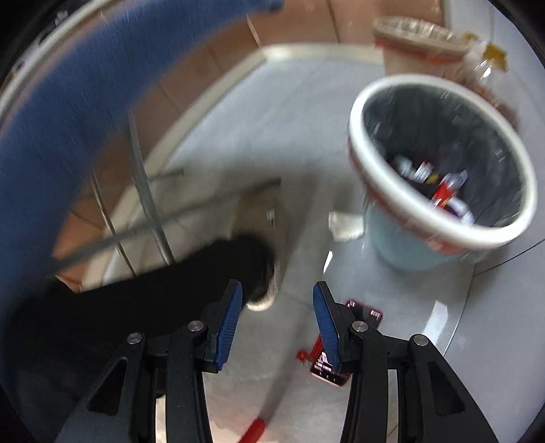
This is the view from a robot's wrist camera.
Taking depth into account, pixel (378, 240) and pixel (212, 208) are 43cm apart.
Depth-wise, of pixel (212, 208) and pixel (378, 240), the nearer is pixel (378, 240).
In this image, the depth of pixel (400, 297) is roughly 33cm.
Pixel (203, 140) lies at roughly 71cm from the camera.
